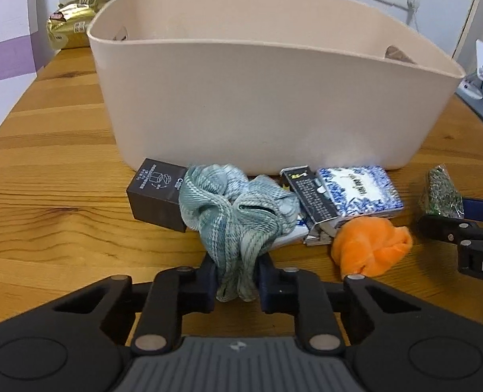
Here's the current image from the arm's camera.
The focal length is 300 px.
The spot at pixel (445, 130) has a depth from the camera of 13.6 in.
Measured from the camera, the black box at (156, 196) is 7.1 in away.
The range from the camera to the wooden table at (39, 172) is 8.8 in.
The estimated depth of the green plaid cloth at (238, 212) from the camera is 5.6 in.
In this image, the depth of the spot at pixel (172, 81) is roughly 6.1 in.
